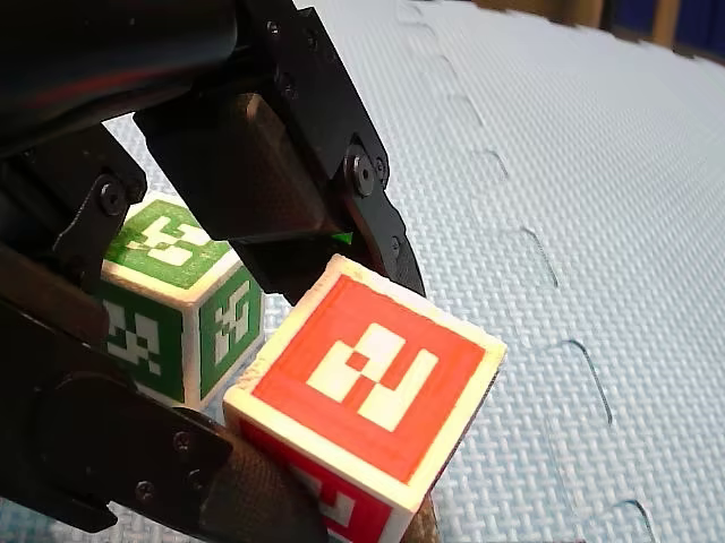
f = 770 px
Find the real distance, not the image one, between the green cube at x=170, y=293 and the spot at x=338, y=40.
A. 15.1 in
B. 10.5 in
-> B
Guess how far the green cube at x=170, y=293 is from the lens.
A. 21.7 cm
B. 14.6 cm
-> B
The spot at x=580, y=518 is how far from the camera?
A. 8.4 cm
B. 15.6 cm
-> B
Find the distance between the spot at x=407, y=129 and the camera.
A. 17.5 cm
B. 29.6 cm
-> B
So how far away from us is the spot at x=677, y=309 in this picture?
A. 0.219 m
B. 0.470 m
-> A
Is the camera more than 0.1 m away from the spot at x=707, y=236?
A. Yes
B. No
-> A
